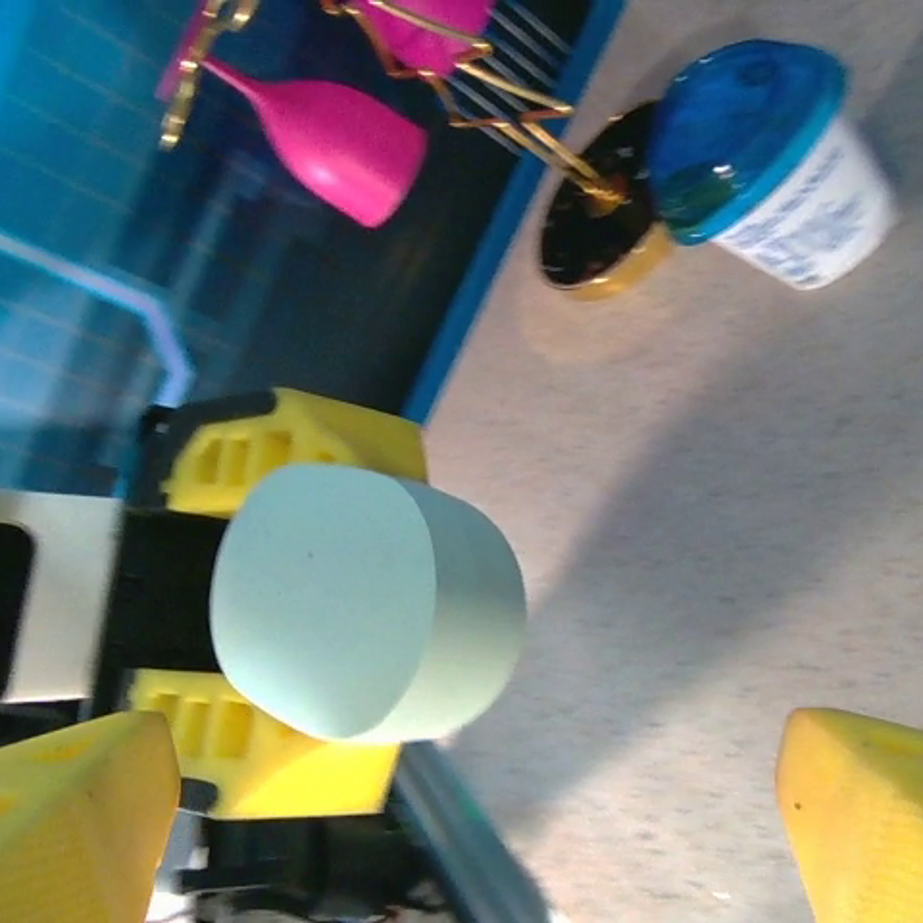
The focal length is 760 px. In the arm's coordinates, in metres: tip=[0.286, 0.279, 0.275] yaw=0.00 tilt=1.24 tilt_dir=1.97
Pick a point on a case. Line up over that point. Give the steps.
Case: pixel (366, 606)
Spot straight below the gripper: right of the image
Offset right in the image ≈ -0.012 m
Offset up in the image ≈ 0.020 m
Image right, in the arm's axes = (cos(yaw), sin(yaw)) = (cos(0.00), sin(0.00)) = (1.000, 0.000)
Image up, in the arm's axes = (-sin(yaw), cos(yaw)) = (0.000, 1.000)
Move = offset right · image right + offset up · image up = -0.012 · (1.000, 0.000) + 0.020 · (0.000, 1.000) = (-0.012, 0.020) m
New position = tip + move = (0.286, 0.279) + (-0.012, 0.020) = (0.274, 0.299) m
Length of the move = √((-0.012)² + 0.020²) = 0.023 m
Lined up before moving (within 0.02 m)? 0.023 ≥ 0.02, so no
